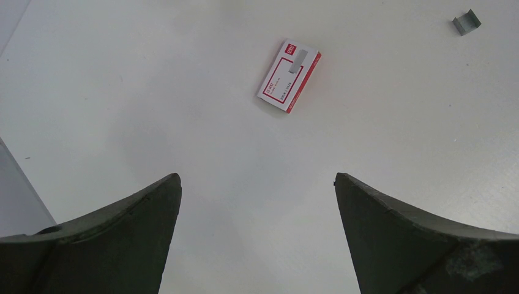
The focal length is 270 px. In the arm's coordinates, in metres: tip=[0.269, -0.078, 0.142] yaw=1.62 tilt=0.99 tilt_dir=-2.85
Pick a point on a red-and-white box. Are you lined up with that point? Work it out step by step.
Red-and-white box: at (298, 57)
Going straight down, the gripper lands at: (304, 173)
Offset right in the image: about -0.003 m
Offset up in the image: about 0.120 m
Image right, in the arm's axes = (cos(yaw), sin(yaw)) = (cos(1.62), sin(1.62)) = (-0.049, 0.999)
Image up, in the arm's axes = (-sin(yaw), cos(yaw)) = (-0.999, -0.049)
Move = offset right * image right + offset up * image up = -0.003 * (-0.049, 0.999) + 0.120 * (-0.999, -0.049) = (-0.120, -0.009) m
Target = tip + move = (0.269, -0.078) + (-0.120, -0.009) = (0.149, -0.087) m
Length of the move = sqrt((-0.120)^2 + (-0.009)^2) = 0.120 m
Lined up (within 0.02 m)? 0.120 >= 0.02, so no
